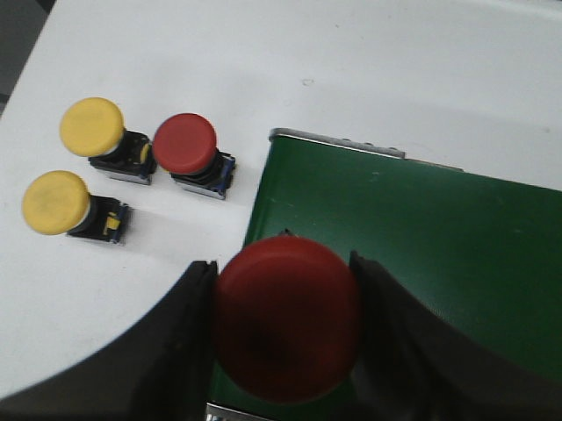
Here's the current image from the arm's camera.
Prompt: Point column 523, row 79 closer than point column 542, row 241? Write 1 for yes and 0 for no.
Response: 0

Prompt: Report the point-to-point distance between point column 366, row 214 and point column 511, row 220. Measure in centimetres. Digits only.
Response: 7.7

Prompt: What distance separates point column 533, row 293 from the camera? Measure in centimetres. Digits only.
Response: 22.6

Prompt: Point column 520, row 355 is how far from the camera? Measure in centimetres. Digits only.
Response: 21.9

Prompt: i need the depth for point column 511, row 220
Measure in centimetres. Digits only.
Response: 23.6

